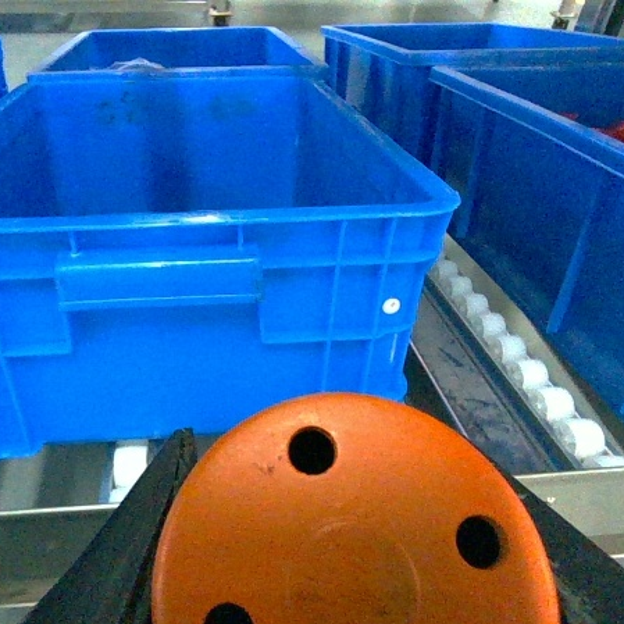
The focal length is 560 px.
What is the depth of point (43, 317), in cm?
29.8
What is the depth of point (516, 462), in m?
0.334
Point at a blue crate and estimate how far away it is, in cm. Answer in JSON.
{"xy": [380, 63], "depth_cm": 75.9}
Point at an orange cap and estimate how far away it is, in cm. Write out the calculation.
Pixel: (342, 531)
Edges: (163, 530), (535, 530)
Size in the image = 535 - 163 = 372 px
True size ≈ 4.5 cm
Distance = focal length × true size / size in the image = 560 × 4.5 / 372 = 6.8 cm
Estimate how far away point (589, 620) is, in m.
0.060
